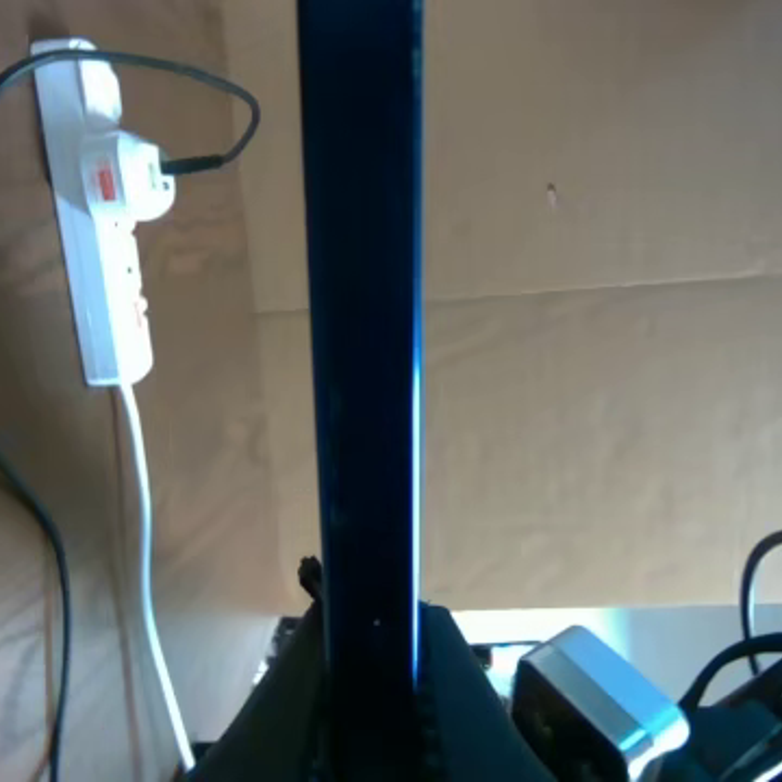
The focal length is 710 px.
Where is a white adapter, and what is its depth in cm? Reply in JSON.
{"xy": [114, 192], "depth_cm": 40.8}
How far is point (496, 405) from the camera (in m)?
0.890
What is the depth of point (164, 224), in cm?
59.8
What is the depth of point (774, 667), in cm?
24.1
